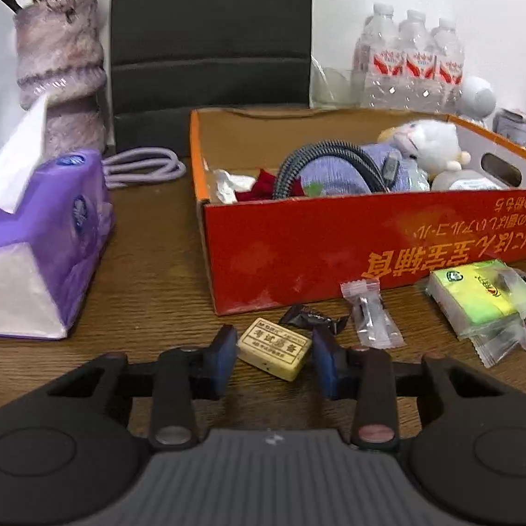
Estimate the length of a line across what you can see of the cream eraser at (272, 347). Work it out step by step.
True size ≈ 2.4 cm
Edges: (263, 371), (282, 326)
Size in pixels = √((282 − 263)² + (371 − 326)²) = 49 px
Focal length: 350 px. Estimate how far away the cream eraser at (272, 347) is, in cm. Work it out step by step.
Distance = focal length × true size / size in pixels = 350 × 2.4 / 49 = 17.1 cm
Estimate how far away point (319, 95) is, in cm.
49.8
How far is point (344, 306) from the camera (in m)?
0.203
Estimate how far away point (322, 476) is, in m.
0.048
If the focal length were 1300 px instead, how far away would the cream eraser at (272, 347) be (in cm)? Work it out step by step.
Distance = focal length × true size / size in pixels = 1300 × 2.4 / 49 = 63.7 cm
